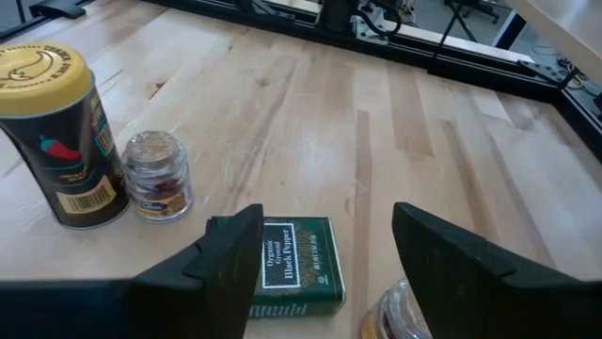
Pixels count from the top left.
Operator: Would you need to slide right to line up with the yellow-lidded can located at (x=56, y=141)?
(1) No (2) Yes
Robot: (1)
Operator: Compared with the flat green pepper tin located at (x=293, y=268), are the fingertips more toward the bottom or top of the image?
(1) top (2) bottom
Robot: (1)
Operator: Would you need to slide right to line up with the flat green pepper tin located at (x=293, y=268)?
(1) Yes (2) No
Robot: (2)
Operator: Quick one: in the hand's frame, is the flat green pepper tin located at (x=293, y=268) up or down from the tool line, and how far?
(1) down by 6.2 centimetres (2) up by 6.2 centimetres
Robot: (1)
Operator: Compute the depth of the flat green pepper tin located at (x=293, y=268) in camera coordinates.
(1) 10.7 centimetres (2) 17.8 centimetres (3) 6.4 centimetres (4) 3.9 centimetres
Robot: (2)
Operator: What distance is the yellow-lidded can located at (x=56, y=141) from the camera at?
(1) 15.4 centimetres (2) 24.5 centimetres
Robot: (1)
